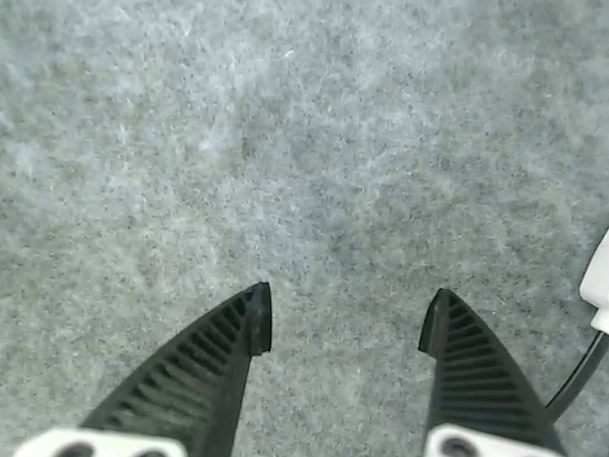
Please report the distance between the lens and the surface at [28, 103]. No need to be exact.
6 inches.

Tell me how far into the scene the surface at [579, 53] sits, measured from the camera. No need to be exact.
6 inches.

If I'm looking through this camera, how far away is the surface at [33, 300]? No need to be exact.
6 inches.

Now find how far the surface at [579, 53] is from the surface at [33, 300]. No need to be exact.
8 inches.

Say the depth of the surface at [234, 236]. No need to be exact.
6 inches.

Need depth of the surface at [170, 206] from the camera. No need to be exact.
6 inches.

